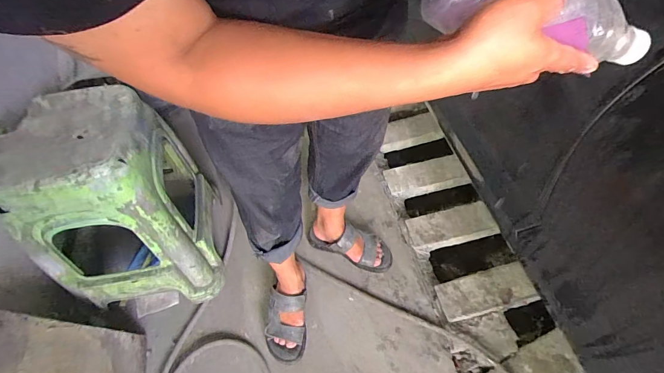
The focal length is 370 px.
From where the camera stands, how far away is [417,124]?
56.19 inches

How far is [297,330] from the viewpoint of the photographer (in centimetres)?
94.1

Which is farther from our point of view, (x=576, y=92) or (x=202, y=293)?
(x=202, y=293)

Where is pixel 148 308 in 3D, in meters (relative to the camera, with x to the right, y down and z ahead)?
(-0.525, 0.349, 1.024)

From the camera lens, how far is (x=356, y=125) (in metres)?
0.672

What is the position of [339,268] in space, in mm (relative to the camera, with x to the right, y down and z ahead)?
(21, 244, 1083)

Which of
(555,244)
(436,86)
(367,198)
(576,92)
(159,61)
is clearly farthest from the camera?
(367,198)

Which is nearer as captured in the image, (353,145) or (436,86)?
(436,86)

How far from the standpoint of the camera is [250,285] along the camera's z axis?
1.080 metres

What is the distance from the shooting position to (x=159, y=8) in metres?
0.240

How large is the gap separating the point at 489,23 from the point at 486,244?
1.212 metres

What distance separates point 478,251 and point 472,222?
0.222 m

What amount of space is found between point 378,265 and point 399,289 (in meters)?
0.087

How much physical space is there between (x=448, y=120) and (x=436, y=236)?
0.366 meters

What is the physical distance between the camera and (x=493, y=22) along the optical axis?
27.3 centimetres

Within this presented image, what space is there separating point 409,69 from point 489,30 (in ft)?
0.202

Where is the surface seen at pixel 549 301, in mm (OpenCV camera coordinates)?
(432, 229, 735)

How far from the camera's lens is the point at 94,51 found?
24.3 centimetres

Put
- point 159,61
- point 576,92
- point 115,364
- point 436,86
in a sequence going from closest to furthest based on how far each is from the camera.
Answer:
point 159,61 → point 436,86 → point 576,92 → point 115,364

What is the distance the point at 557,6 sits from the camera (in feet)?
0.932

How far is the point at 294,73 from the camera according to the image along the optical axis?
0.289m

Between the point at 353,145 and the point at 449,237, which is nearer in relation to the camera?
the point at 353,145

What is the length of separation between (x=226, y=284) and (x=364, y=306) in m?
0.407
